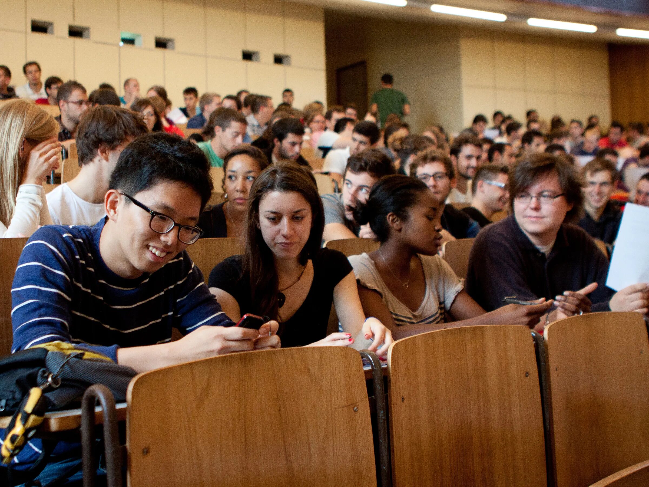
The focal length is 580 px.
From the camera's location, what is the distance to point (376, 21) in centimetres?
1160

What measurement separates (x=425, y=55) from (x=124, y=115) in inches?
374

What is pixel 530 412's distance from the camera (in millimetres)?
1440

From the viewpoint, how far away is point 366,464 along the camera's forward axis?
3.89ft

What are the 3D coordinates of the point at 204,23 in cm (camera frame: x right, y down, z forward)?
(-178, -326, 863)

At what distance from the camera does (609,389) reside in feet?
5.26

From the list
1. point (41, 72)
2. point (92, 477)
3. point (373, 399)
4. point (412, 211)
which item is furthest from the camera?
point (41, 72)

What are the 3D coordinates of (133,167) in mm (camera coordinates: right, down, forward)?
(-431, -171, 1317)

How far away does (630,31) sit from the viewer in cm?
982

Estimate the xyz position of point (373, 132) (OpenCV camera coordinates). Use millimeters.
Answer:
(401, -909, 4770)

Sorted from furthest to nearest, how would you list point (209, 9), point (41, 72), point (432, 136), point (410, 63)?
point (410, 63)
point (209, 9)
point (41, 72)
point (432, 136)

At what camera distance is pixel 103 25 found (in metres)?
7.83

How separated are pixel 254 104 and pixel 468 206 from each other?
3.47 metres

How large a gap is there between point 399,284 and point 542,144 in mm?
6012

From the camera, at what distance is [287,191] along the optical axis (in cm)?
187

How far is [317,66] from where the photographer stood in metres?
9.58

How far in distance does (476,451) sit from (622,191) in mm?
5718

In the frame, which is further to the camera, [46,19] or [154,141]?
[46,19]

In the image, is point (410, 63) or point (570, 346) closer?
point (570, 346)

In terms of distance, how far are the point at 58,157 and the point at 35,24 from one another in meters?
6.54

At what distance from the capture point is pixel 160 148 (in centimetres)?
133

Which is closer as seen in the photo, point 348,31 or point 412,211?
point 412,211

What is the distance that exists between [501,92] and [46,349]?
10734 mm
